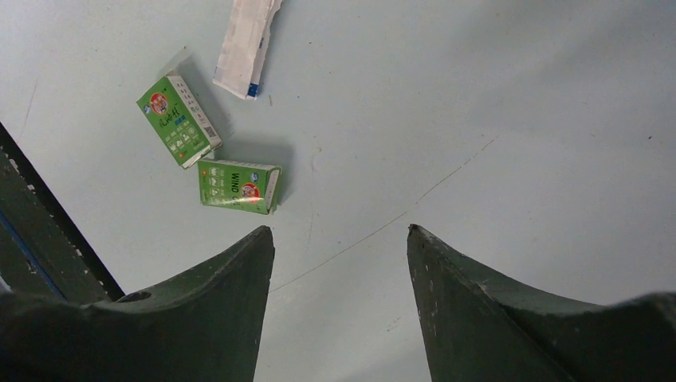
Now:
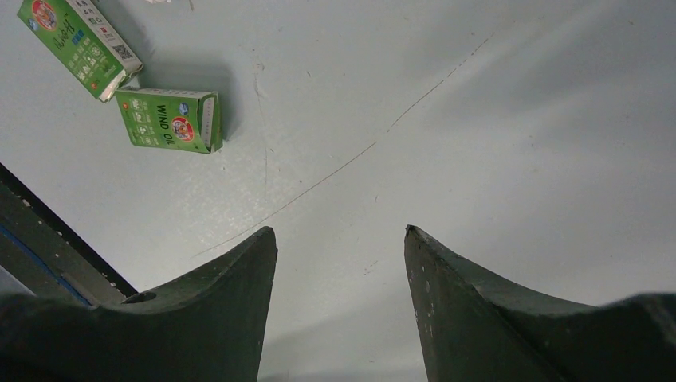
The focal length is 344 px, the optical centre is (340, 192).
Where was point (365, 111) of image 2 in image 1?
[399, 187]
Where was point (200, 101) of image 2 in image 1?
[268, 172]
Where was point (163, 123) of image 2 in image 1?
[234, 187]
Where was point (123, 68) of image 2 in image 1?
[209, 143]
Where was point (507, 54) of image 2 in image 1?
[508, 151]
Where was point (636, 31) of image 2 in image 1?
[597, 141]
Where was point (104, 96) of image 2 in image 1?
[186, 164]
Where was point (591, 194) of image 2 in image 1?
[581, 260]
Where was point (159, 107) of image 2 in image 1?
[234, 175]
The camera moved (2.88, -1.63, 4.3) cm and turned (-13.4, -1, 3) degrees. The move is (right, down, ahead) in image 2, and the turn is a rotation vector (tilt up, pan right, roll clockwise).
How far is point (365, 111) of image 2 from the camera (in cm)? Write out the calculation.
Match in image 1: (399, 187)
Lens distortion: small
Corrected for the turn = (399, 187) rotated by (13.4, 1, -3) degrees = (405, 101)
Disparity in x = 405 - 365 = 40 px
Pixels from centre = 405 - 340 = 65 px
Depth = (focal length * move right - pixels from centre * move ahead) / disparity = (344 * 2.88 - 65 * 4.3) / 40 = (990.72 - 279.5) / 40 = 711.22 / 40 = 17.8 cm
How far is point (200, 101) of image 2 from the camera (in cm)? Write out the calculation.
Match in image 1: (268, 172)
Lens distortion: small
Corrected for the turn = (268, 172) rotated by (13.4, 1, -3) degrees = (268, 93)
Disparity in x = 268 - 200 = 68 px
Pixels from centre = 268 - 340 = -72 px
Depth = (focal length * move right - pixels from centre * move ahead) / disparity = (344 * 2.88 - (-72) * 4.3) / 68 = (990.72 - (-309.6)) / 68 = 1300.32 / 68 = 19.1 cm
